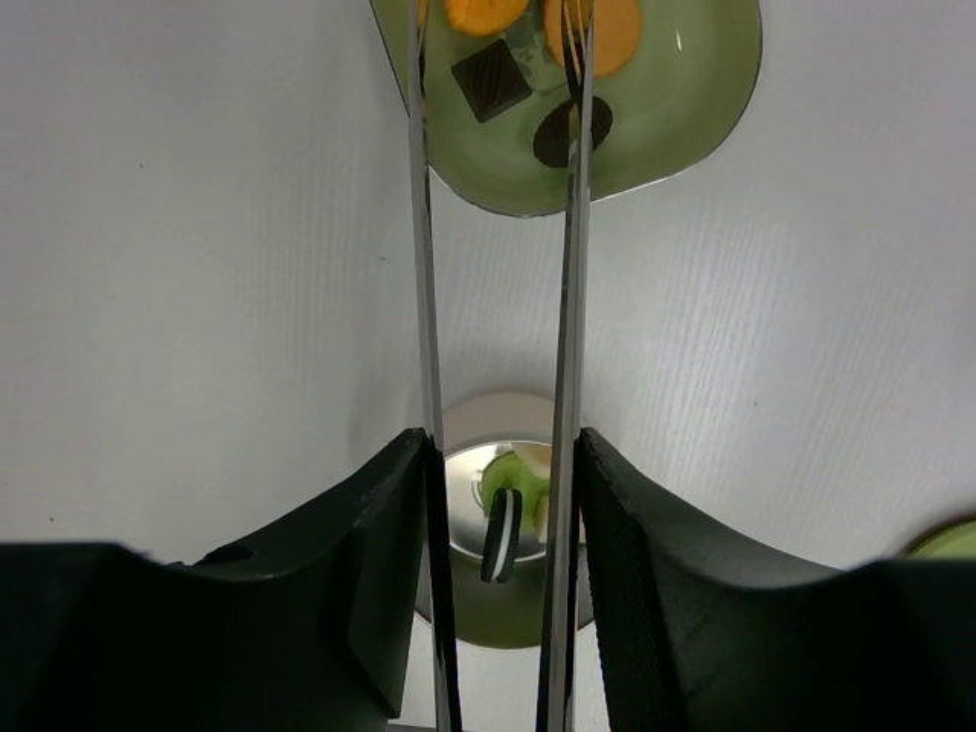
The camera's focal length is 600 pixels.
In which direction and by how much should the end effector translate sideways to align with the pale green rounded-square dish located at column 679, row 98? Something like 78 millimetres to the right.
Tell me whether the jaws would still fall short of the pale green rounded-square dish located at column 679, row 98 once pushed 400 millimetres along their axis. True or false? False
